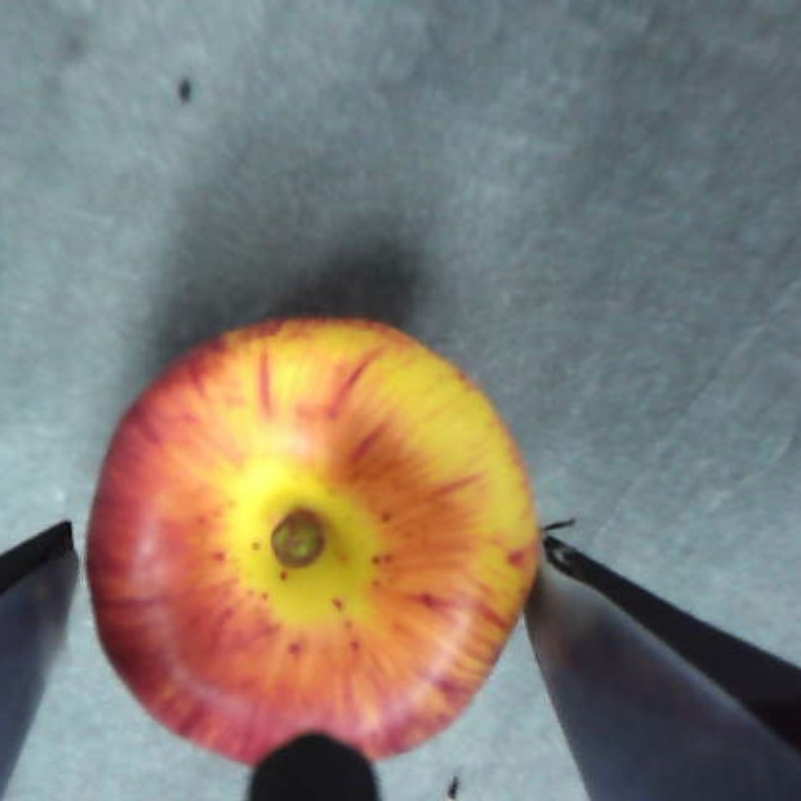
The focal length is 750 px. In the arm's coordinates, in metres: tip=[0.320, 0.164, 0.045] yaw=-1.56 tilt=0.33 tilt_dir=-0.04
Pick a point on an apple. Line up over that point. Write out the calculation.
Apple: at (316, 541)
Going straight down, the gripper lands at: (301, 543)
Error right in the picture ≈ 0.001 m
Error up in the picture ≈ 0.007 m
Picture right, in the arm's axes = (cos(yaw), sin(yaw)) = (cos(-1.56), sin(-1.56)) = (0.011, -1.000)
Picture up, in the arm's axes = (-sin(yaw), cos(yaw)) = (1.000, 0.011)
Move = error right * picture right + error up * picture up = 0.001 * (0.011, -1.000) + 0.007 * (1.000, 0.011) = (0.007, -0.001) m
New position = tip + move = (0.320, 0.164) + (0.007, -0.001) = (0.327, 0.163) m
Distance to move = sqrt(0.007^2 + (-0.001)^2) = 0.007 m
Lined up to begin with (within 0.02 m)? 0.007 < 0.02, so yes
